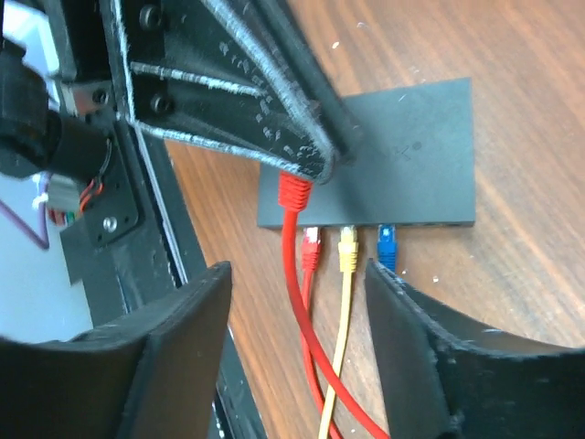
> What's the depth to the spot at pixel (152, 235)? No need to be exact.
About 36 cm.
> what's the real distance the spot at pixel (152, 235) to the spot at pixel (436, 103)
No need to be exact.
About 28 cm.
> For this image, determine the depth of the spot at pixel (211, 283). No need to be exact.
About 12 cm.
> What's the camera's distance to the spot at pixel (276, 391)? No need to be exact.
About 29 cm.
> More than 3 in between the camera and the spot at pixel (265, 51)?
Yes.
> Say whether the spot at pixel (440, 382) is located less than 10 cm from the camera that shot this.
Yes.
